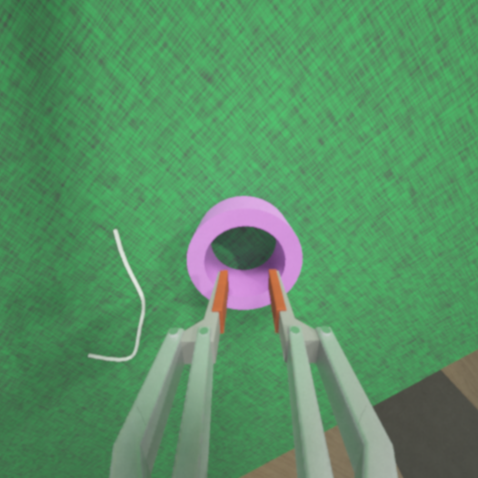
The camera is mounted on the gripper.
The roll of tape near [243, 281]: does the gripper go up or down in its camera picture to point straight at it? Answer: Down.
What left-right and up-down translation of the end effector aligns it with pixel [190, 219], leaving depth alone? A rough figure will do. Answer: 63 mm to the left, then 24 mm up.
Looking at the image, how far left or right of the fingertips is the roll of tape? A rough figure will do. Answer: 4 mm to the left.
